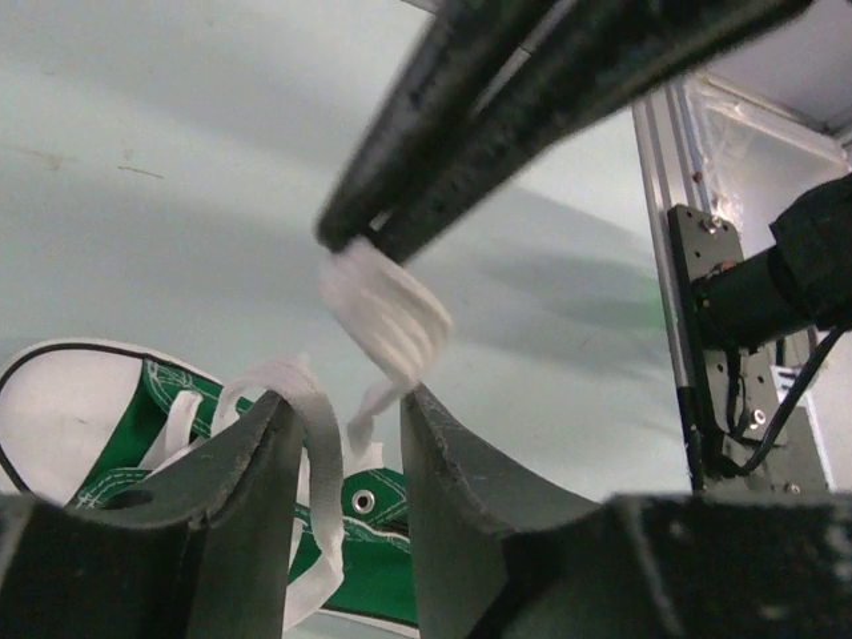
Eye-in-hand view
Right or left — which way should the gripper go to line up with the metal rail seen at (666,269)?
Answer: Right
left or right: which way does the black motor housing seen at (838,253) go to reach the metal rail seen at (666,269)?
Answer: Left
